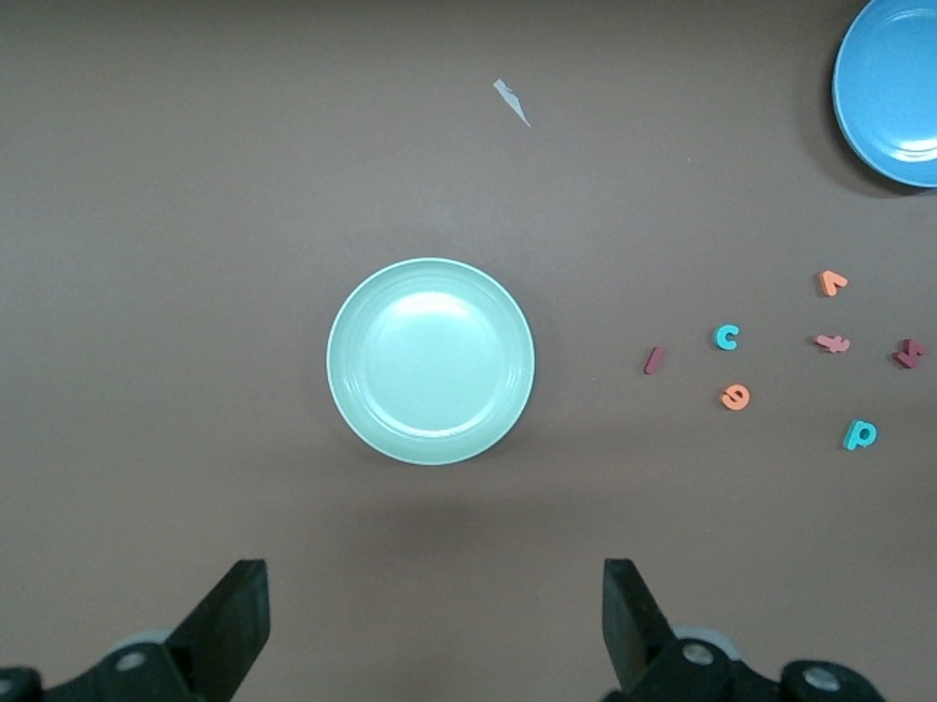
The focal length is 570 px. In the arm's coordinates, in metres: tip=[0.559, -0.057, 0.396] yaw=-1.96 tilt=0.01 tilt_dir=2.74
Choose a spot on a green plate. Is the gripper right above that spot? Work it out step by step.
Green plate: pixel (429, 363)
Going straight down, the gripper lands at: (463, 380)
Offset right in the picture ≈ -0.032 m
Offset up in the picture ≈ 0.017 m
Picture right, in the arm's axes = (cos(yaw), sin(yaw)) = (cos(-1.96), sin(-1.96)) = (-0.379, -0.925)
Picture up, in the arm's axes = (-sin(yaw), cos(yaw)) = (0.925, -0.379)
Move = offset right * picture right + offset up * picture up = -0.032 * (-0.379, -0.925) + 0.017 * (0.925, -0.379) = (0.028, 0.023) m
Goal = tip + move = (0.559, -0.057) + (0.028, 0.023) = (0.587, -0.034) m
Length of the move = sqrt(0.028^2 + 0.023^2) = 0.036 m
Lined up (within 0.02 m)? 0.036 >= 0.02, so no
